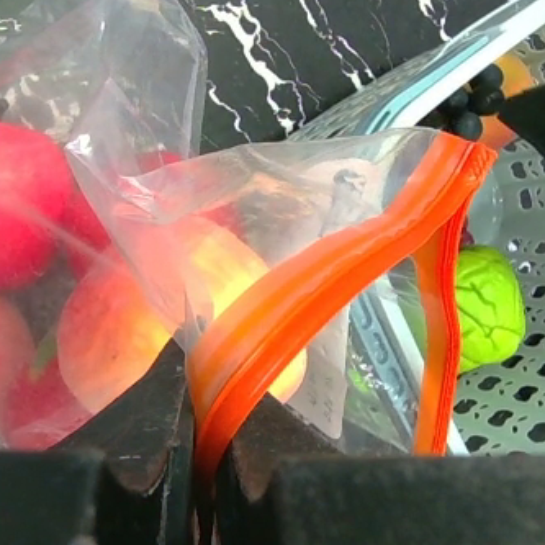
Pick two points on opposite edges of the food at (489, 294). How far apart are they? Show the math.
True size ≈ 6.1 cm
Opposite edges: (486, 248), (494, 363)
Size in pixels = √((494 − 486)² + (363 − 248)²) = 115 px
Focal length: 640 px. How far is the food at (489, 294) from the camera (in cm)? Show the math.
Depth = focal length × true size ÷ size in pixels = 640 × 6.1 ÷ 115 = 33.9 cm
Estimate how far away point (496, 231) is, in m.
0.475
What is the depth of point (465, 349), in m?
0.336
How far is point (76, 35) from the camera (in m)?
0.342
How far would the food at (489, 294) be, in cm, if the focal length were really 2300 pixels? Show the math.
Depth = focal length × true size ÷ size in pixels = 2300 × 6.1 ÷ 115 = 122.0 cm
